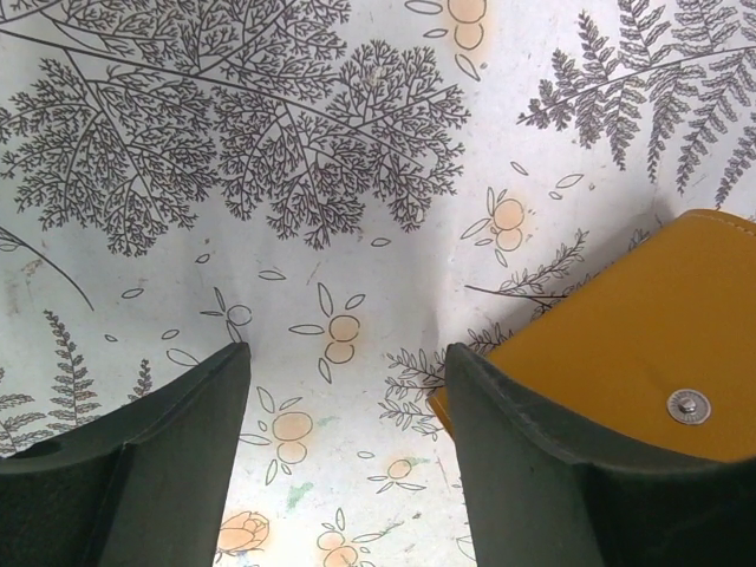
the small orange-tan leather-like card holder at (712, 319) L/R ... right
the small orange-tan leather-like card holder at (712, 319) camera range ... 5.3 inches
